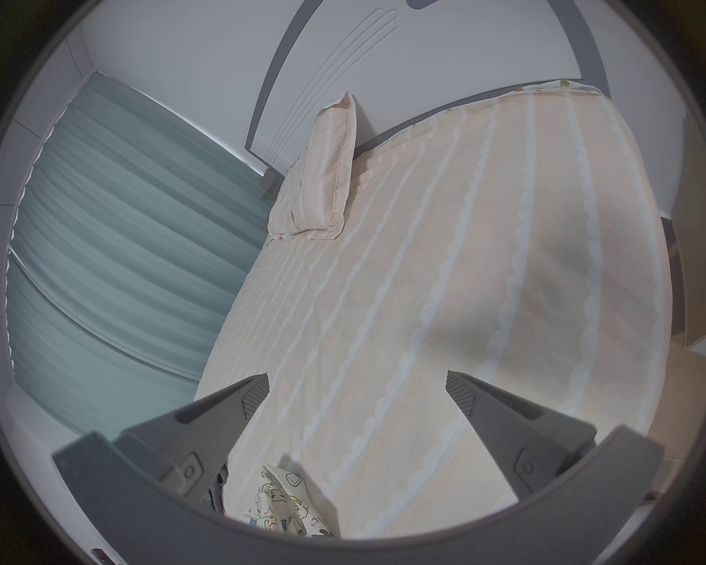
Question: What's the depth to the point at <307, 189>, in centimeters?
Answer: 48.0

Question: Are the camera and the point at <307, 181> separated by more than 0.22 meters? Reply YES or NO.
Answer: YES

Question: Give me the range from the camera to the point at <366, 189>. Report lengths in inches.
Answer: 17.9

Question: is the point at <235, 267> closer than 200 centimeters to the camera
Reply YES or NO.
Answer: YES

